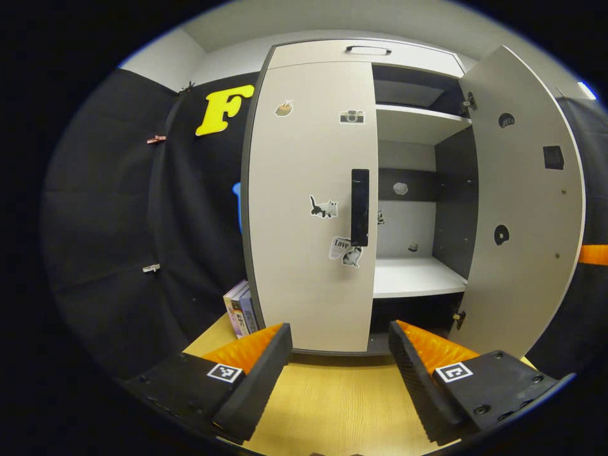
The camera is separated from the point at x=238, y=145 by 31.7 inches.
Relative to the camera, the point at x=323, y=292 sits at a depth of 16.1 inches.
In the comparison between the point at x=465, y=307 and the point at x=415, y=227, the closer to the camera is the point at x=465, y=307.
In this image, the depth of the point at x=364, y=211 is roughly 12.9 inches.
From the viewpoint of this photo, the point at x=392, y=115 is 14.8 inches away.
The point at x=292, y=318 has a depth from the camera of 17.3 inches.
